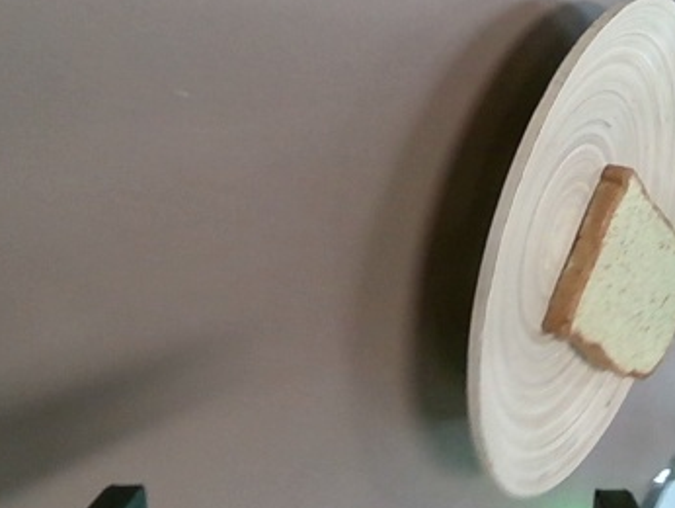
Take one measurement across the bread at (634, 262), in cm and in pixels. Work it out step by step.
True span ≈ 11.0 cm
Endpoints: (594, 364), (656, 206)
Apparent span = √((656 − 594)² + (364 − 206)²) = 170 px
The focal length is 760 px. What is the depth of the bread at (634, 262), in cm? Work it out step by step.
Depth = focal length × true span ÷ apparent span = 760 × 11.0 ÷ 170 = 49.2 cm
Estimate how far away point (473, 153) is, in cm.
36.5
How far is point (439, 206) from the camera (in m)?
0.352
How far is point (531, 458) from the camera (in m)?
0.444
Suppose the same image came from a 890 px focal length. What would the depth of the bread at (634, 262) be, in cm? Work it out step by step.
Depth = focal length × true span ÷ apparent span = 890 × 11.0 ÷ 170 = 57.6 cm
